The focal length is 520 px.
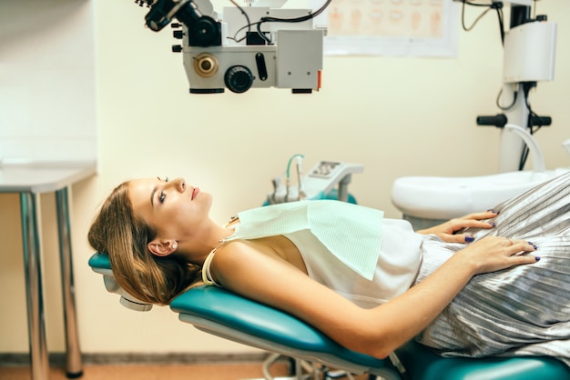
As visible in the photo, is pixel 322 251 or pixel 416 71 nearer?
pixel 322 251

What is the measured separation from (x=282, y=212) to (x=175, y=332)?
4.50 feet

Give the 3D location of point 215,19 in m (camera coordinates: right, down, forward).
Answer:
(-0.14, -0.34, 1.06)

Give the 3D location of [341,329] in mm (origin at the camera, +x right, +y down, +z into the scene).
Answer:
(102, 250, 939)

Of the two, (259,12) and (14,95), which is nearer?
(259,12)

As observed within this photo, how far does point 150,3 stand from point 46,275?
5.67 ft

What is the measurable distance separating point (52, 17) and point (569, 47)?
88.5 inches

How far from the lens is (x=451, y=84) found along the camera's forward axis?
2.32 metres

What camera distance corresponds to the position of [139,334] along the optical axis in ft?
7.91

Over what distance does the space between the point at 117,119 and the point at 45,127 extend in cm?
31

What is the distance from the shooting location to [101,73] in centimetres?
224

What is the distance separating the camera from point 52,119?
7.40 ft

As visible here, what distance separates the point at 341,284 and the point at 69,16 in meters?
1.74

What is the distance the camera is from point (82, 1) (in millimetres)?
2189

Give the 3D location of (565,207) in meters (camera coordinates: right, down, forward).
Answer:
(0.65, 0.04, 1.21)

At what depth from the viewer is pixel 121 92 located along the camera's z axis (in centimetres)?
225

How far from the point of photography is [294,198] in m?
1.83

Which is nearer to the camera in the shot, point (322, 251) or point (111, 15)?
point (322, 251)

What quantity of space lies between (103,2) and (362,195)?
140 cm

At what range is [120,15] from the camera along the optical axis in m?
2.21

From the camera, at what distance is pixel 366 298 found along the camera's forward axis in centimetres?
117
